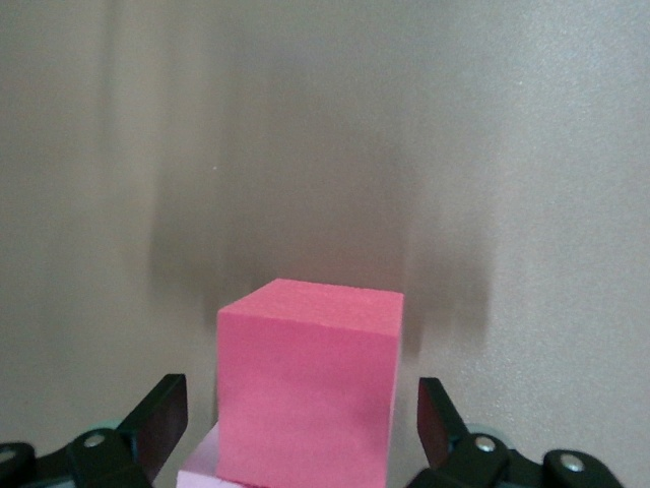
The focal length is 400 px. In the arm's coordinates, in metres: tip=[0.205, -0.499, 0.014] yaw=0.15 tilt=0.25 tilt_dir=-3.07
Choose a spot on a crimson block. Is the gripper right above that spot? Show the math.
Crimson block: at (306, 382)
Spot straight below the gripper: (303, 397)
Gap right in the picture ≈ 0.015 m
Gap up in the picture ≈ 0.024 m
Picture right, in the arm's axes = (cos(yaw), sin(yaw)) = (cos(0.15), sin(0.15)) = (0.989, 0.149)
Picture up, in the arm's axes = (-sin(yaw), cos(yaw)) = (-0.149, 0.989)
Move = gap right × picture right + gap up × picture up = 0.015 × (0.989, 0.149) + 0.024 × (-0.149, 0.989) = (0.011, 0.026) m
Target = tip + move = (0.205, -0.499) + (0.011, 0.026) = (0.216, -0.473) m
Length of the move = √(0.011² + 0.026²) = 0.028 m
Lined up (within 0.02 m)? 0.028 ≥ 0.02, so no
